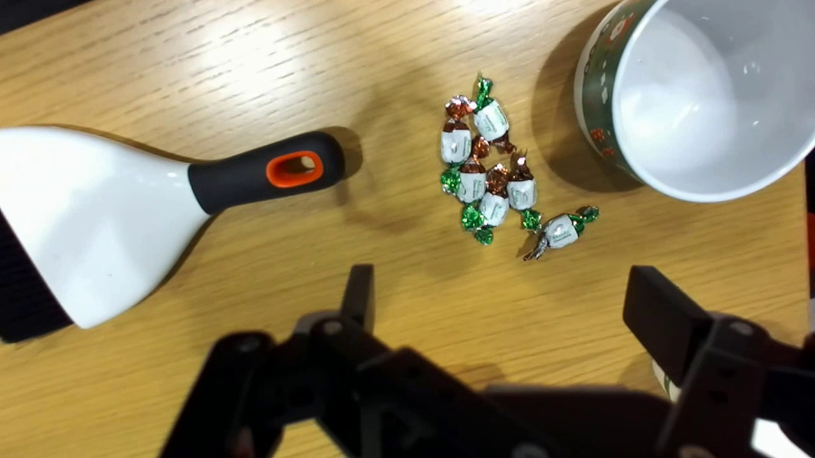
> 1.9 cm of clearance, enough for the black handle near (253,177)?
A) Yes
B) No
B) No
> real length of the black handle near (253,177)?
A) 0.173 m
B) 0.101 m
B) 0.101 m
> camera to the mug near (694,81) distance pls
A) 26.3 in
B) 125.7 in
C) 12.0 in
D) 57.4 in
C) 12.0 in
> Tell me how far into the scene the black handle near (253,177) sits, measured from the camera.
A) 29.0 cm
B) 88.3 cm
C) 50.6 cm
A) 29.0 cm
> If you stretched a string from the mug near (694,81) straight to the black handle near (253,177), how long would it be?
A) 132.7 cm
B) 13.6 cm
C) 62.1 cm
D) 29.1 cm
D) 29.1 cm
